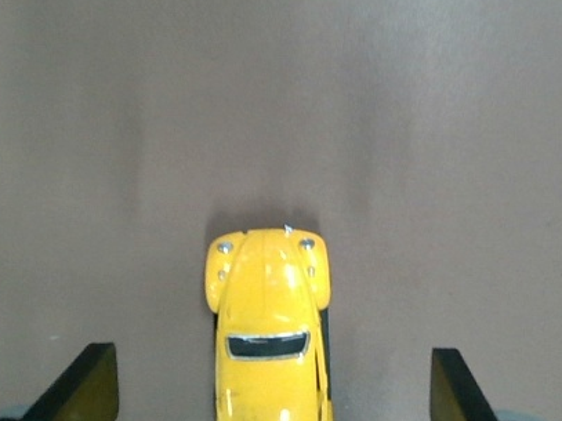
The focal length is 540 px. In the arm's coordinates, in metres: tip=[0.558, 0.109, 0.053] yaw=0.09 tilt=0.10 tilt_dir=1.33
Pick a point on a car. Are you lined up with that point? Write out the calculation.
Car: pixel (269, 377)
Spot straight below the gripper: (280, 334)
Offset right in the image ≈ -0.004 m
Offset up in the image ≈ -0.015 m
Image right, in the arm's axes = (cos(yaw), sin(yaw)) = (cos(0.09), sin(0.09)) = (0.996, 0.090)
Image up, in the arm's axes = (-sin(yaw), cos(yaw)) = (-0.090, 0.996)
Move = offset right × image right + offset up × image up = -0.004 × (0.996, 0.090) + (-0.015) × (-0.090, 0.996) = (-0.003, -0.015) m
Target = tip + move = (0.558, 0.109) + (-0.003, -0.015) = (0.555, 0.094) m
Distance to move = √((-0.003)² + (-0.015)²) = 0.015 m
Lined up (within 0.02 m)? 0.015 < 0.02, so yes
